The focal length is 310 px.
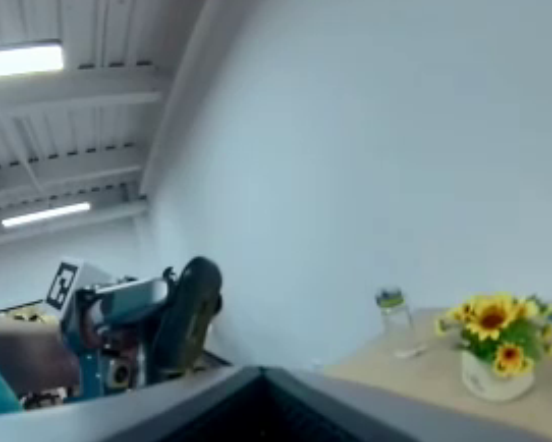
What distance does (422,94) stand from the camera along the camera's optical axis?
858 mm

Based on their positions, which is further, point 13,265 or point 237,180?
point 13,265

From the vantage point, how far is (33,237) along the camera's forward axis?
13.626 ft

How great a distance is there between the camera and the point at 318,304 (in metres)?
1.570

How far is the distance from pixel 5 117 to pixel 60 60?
1228mm

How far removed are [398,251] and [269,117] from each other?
3.057 feet

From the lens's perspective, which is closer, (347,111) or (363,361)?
(363,361)

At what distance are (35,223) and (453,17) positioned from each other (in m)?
5.431

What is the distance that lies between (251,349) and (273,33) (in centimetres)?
230.6

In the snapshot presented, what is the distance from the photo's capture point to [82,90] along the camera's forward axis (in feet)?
7.182

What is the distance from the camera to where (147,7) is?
6.176 ft

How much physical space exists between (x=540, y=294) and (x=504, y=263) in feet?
0.429

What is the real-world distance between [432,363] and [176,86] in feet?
8.245

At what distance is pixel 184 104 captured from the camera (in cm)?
244.6

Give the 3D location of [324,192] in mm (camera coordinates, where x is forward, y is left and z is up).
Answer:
(1344, -215, 126)

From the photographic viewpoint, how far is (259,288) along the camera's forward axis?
2103 mm

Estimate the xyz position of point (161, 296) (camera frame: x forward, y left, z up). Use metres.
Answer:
(0.238, 0.093, -0.062)

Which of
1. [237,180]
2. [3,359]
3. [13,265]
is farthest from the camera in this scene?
[13,265]

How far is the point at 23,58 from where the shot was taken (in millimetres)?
1202

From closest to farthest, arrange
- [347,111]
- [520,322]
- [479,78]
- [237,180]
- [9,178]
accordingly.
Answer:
[520,322], [479,78], [347,111], [237,180], [9,178]

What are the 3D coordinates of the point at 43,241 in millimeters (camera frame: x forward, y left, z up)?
(4229, 3747, -320)

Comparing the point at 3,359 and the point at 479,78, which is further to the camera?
the point at 479,78

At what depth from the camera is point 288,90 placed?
1381 mm
